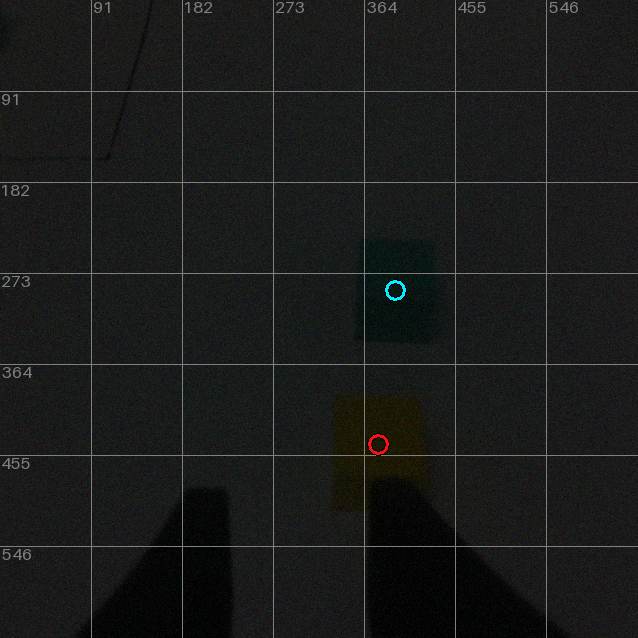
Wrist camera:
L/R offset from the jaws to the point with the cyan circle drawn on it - Right 7.2 centimetres.
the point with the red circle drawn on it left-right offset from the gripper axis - Right 5.5 centimetres.
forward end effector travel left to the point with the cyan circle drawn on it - 28.1 centimetres.
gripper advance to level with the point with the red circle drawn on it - 21.1 centimetres.
